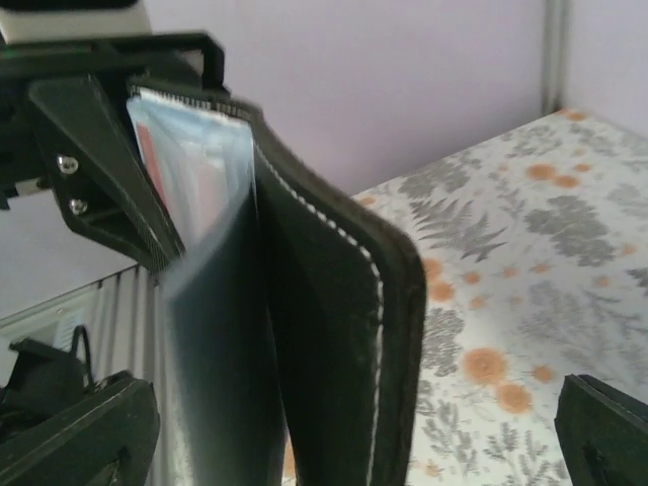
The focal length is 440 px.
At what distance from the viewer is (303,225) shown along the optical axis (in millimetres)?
65

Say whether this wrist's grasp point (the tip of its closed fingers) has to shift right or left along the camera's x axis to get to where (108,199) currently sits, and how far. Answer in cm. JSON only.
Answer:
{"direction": "left", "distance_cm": 9.2}

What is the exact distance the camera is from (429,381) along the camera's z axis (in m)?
0.419

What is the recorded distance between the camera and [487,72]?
2.192ft

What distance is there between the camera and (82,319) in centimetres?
63.9

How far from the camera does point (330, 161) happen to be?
2.243 ft

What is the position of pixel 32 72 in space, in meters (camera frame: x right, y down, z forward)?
(-0.097, -0.057, 0.151)

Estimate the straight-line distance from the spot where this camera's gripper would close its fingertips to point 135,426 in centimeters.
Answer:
4.7

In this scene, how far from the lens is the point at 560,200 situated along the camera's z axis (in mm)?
546

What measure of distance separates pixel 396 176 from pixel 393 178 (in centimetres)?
5.1

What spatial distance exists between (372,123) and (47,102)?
22.05 inches

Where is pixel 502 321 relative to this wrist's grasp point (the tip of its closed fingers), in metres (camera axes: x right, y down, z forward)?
(0.179, 0.047, 0.348)

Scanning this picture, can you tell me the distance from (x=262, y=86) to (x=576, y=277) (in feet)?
1.491

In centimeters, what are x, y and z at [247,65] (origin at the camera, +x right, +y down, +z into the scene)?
(-9.8, -22.9, 56.9)

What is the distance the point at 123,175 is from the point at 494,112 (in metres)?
0.700

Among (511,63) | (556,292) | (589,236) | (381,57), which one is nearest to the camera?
(556,292)

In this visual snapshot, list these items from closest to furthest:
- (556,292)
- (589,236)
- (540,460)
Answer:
(540,460) < (556,292) < (589,236)

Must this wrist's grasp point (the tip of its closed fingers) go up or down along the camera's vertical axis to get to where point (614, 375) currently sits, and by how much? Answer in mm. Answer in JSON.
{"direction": "down", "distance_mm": 84}

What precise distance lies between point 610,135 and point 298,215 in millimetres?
714

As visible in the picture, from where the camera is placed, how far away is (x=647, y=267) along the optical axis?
43.8 cm

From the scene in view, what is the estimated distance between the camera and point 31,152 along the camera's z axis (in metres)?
0.168

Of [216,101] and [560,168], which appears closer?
[216,101]

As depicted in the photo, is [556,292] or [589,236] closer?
[556,292]

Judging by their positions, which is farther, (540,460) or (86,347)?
(86,347)

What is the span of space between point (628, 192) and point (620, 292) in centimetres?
16.9

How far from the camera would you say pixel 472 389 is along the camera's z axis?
0.401m

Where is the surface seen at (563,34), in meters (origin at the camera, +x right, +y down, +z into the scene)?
(0.369, -0.321, 0.645)
